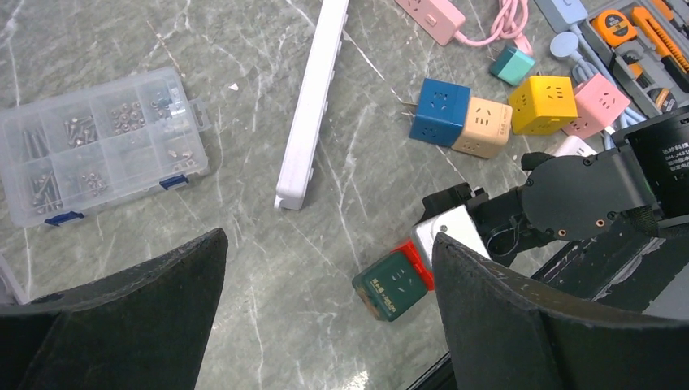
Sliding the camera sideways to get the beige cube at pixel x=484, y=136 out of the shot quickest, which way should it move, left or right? left
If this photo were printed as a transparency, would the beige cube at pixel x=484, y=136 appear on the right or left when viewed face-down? left
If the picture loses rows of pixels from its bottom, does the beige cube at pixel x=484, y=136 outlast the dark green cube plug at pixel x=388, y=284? yes
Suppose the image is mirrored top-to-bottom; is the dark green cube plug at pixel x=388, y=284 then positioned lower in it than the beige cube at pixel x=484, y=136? no
